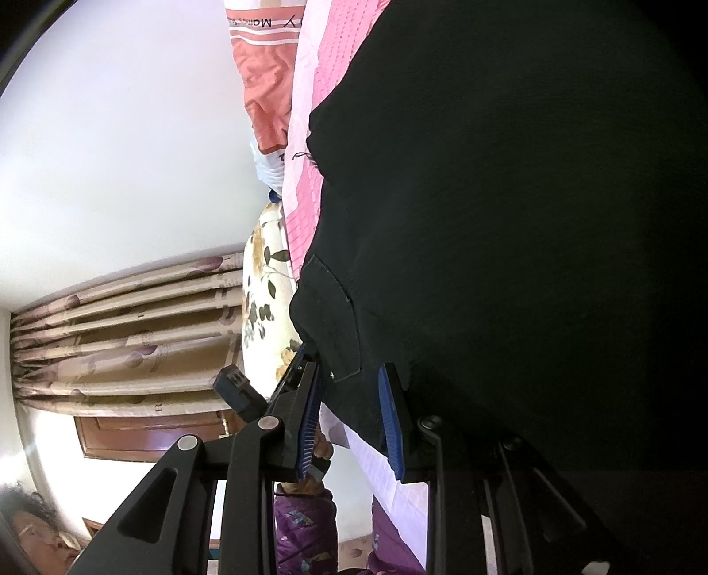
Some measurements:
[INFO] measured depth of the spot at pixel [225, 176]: 0.757 metres
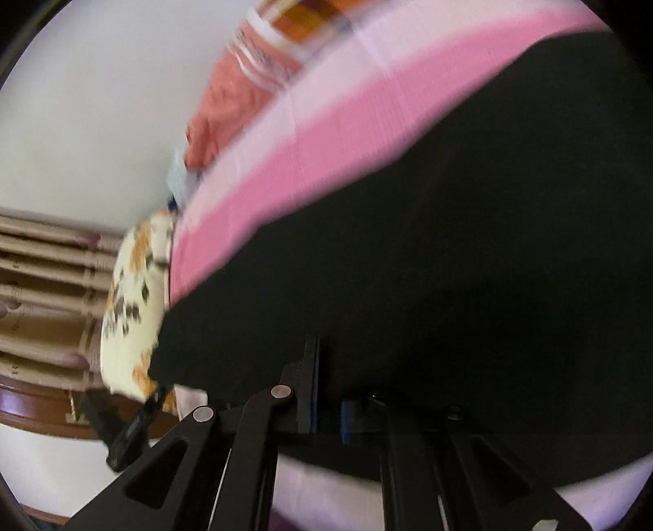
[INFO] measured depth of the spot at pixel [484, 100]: 0.128 metres
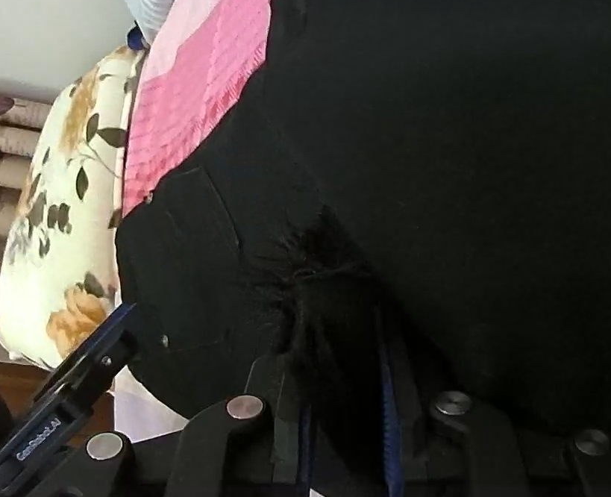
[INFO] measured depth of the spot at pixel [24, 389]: 1.051 metres
